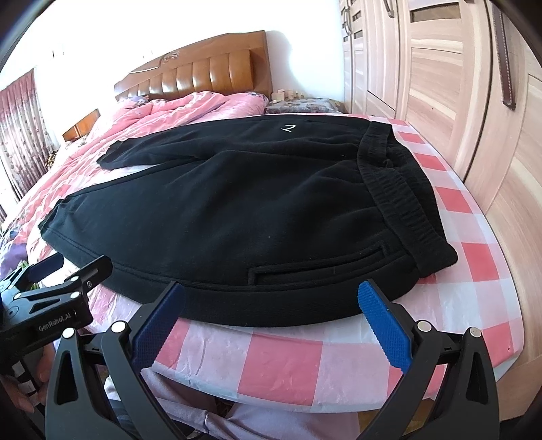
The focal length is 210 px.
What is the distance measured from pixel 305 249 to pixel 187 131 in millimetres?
473

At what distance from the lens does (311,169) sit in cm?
25.8

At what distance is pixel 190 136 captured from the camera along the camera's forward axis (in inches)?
17.02

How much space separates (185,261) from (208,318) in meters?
0.062

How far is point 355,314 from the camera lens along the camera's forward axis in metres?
0.138

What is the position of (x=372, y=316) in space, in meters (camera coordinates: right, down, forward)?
(0.050, 0.045, 0.090)

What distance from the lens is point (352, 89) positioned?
108.9 centimetres

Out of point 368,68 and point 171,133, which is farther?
point 368,68

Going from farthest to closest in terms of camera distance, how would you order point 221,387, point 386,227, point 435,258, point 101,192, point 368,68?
point 368,68, point 101,192, point 386,227, point 435,258, point 221,387

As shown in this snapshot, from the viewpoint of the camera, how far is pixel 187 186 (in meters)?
0.270

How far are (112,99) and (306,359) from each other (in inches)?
104.56

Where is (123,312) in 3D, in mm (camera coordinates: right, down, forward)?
(-150, 87, 159)

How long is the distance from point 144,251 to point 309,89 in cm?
175.1

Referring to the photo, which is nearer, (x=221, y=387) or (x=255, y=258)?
(x=221, y=387)

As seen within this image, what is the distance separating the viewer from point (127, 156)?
0.453m

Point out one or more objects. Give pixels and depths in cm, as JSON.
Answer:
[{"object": "small white logo", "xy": [289, 128], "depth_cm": 37.2}, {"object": "pocket slit", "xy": [318, 264], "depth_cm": 16.2}]

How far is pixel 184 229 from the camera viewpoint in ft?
0.708

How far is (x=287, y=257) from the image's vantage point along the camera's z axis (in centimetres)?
17.1
